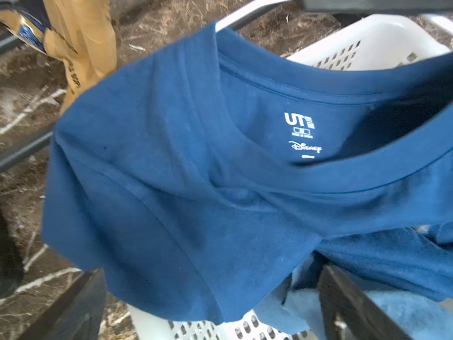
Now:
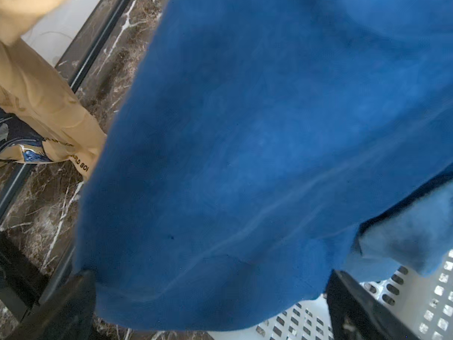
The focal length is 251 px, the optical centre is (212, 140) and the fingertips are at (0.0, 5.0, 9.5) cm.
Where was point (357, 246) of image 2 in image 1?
[282, 295]
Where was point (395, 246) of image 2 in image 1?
[315, 314]
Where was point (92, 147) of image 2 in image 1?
[100, 70]
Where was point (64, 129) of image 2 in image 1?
[86, 38]
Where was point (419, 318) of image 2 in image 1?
out of view
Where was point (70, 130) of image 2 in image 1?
[91, 43]
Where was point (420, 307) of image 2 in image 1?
out of view
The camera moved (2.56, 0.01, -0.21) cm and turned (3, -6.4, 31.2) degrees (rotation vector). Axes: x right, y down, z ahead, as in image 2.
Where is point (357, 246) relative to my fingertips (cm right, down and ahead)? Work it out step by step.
Match in image 1: (282, 295)
Lens distortion: small, but non-square pixels can throw off triangulation
Estimated depth ~ 19.7 cm
Right of the camera ~ 11.4 cm
Down from the camera ~ 7.8 cm
Offset = (right, down, depth) - fingertips = (11.4, 7.8, 19.7) - (0.0, 5.0, 9.5) = (11.4, 2.8, 10.2) cm
Between the fingers? no
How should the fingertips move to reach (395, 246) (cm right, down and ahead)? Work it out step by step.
Match in image 1: (315, 314)
Lens distortion: small, but non-square pixels can throw off triangulation
Estimated depth ~ 15.8 cm
Right of the camera ~ 11.6 cm
Down from the camera ~ 6.3 cm
Offset = (right, down, depth) - fingertips = (11.6, 6.3, 15.8) - (0.0, 5.0, 9.5) = (11.6, 1.3, 6.3) cm
Between the fingers? no
